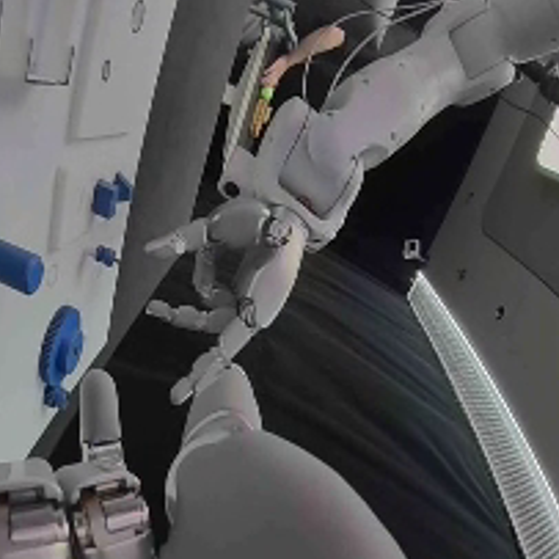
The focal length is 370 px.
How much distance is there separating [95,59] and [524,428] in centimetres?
201.2

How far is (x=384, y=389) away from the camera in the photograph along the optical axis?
160.1cm

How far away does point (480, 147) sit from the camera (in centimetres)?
300.3

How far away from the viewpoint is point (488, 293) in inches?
90.22

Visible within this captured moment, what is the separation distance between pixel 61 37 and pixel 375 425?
54.31 inches

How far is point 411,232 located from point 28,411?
3.16m

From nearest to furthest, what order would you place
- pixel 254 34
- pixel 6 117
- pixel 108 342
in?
1. pixel 6 117
2. pixel 108 342
3. pixel 254 34

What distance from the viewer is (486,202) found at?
2668 millimetres

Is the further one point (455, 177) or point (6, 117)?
point (455, 177)

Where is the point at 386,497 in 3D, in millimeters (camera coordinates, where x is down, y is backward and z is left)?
(521, -1064, -359)

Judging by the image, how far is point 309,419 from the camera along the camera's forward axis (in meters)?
1.17

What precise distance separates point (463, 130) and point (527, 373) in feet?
6.28

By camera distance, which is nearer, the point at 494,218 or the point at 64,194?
the point at 64,194

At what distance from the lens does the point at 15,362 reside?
0.694ft

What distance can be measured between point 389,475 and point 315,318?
30.63 inches

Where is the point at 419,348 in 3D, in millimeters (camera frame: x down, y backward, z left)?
(305, -2285, -891)

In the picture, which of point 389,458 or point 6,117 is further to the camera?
point 389,458

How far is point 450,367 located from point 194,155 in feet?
6.87

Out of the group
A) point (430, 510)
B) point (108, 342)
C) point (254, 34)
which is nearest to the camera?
point (108, 342)

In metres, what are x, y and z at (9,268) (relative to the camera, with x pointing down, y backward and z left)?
(-0.011, -0.138, 0.117)

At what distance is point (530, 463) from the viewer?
1.42 m

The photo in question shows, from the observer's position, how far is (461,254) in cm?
275.9

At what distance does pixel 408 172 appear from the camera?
120.27 inches
